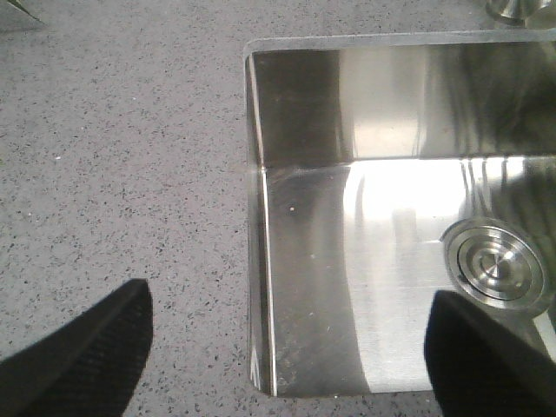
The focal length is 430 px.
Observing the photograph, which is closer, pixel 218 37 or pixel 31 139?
pixel 31 139

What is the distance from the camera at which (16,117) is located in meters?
0.38

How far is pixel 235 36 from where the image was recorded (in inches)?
17.63

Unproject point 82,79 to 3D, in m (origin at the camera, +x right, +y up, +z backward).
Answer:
(-0.176, 0.106, -0.410)

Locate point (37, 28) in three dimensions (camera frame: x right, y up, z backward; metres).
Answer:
(-0.244, 0.172, -0.457)

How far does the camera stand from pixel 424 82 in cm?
49.6

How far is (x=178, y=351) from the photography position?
0.875ft

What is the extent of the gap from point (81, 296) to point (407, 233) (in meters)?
0.39

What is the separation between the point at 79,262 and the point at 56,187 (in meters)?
0.07

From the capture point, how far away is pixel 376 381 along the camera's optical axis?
44.1cm

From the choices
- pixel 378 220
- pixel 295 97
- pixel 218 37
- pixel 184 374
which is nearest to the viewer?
pixel 184 374

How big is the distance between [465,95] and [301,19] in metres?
0.22

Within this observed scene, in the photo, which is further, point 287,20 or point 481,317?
point 287,20

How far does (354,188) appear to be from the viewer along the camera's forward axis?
1.884 feet

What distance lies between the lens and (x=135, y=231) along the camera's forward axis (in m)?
0.32

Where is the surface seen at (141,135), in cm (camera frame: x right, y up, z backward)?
(-10.9, 4.8, -36.9)

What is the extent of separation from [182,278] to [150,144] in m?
0.13

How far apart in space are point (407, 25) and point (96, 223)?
0.37 metres

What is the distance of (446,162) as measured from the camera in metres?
0.60

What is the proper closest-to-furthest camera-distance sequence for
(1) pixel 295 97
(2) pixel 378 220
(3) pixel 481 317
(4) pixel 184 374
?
(3) pixel 481 317, (4) pixel 184 374, (1) pixel 295 97, (2) pixel 378 220

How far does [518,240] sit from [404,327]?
19.6cm

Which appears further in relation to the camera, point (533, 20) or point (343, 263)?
point (343, 263)

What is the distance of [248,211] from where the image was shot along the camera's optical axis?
32.6 cm
